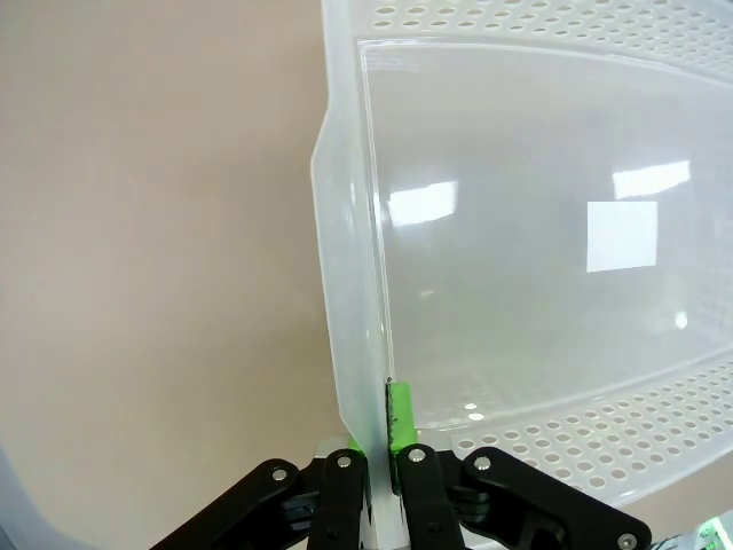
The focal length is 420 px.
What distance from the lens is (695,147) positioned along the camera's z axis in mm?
173

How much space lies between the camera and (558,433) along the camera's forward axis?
0.20m

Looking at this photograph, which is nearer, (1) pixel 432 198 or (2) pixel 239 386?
(1) pixel 432 198

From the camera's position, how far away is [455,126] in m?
0.18

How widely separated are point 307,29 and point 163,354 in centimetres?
22.0

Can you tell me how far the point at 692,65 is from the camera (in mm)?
156

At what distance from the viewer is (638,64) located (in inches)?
6.47

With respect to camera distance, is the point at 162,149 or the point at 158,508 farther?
the point at 158,508

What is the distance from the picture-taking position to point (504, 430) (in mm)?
206

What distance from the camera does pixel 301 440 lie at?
10.02 inches

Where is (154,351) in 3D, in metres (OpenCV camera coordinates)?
(-0.143, 0.047, 0.252)

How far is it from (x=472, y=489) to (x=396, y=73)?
16.9 cm

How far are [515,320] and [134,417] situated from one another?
273 millimetres

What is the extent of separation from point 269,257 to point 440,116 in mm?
119

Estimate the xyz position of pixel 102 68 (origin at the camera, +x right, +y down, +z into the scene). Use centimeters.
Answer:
(-17.6, -14.2, 21.2)

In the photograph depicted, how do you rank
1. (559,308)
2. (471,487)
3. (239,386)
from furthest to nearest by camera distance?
(239,386) > (559,308) > (471,487)

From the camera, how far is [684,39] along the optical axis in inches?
5.30

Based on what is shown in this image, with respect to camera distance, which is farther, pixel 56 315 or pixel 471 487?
pixel 56 315

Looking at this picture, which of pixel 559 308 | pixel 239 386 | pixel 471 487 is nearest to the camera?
pixel 471 487

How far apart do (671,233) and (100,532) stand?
0.56m

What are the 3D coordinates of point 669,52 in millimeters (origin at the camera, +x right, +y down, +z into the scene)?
(159, -120, 151)

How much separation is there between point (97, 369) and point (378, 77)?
0.28 m

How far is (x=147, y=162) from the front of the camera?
223 millimetres
